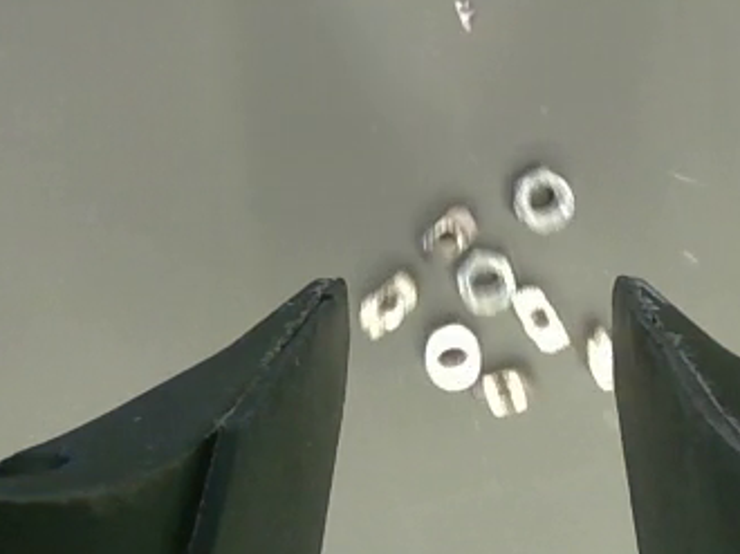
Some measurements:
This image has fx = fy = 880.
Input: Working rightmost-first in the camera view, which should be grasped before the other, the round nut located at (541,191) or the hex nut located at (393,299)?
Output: the round nut
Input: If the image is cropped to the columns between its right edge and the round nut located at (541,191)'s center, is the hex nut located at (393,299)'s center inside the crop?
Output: no
